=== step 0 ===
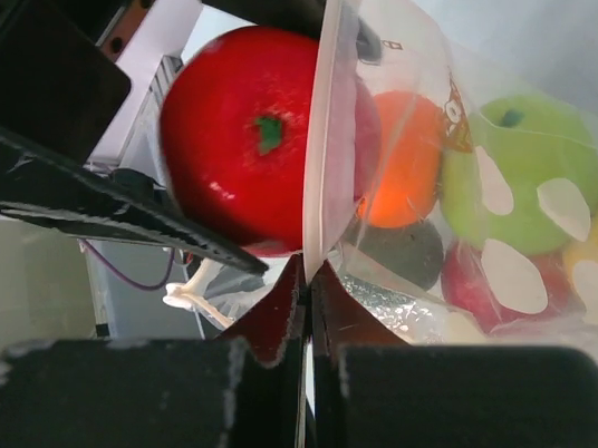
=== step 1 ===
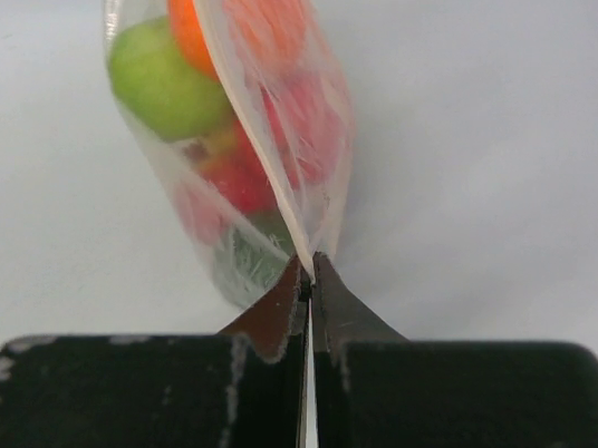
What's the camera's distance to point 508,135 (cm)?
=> 42.2
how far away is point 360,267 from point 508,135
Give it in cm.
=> 20.1
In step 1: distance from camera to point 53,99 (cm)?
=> 41.9
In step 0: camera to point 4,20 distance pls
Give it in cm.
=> 12.0
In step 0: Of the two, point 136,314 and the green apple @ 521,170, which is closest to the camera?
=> green apple @ 521,170
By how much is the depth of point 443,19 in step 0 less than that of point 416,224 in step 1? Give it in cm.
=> 5.6
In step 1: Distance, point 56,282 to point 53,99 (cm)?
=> 17.6
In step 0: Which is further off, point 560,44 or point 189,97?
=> point 560,44
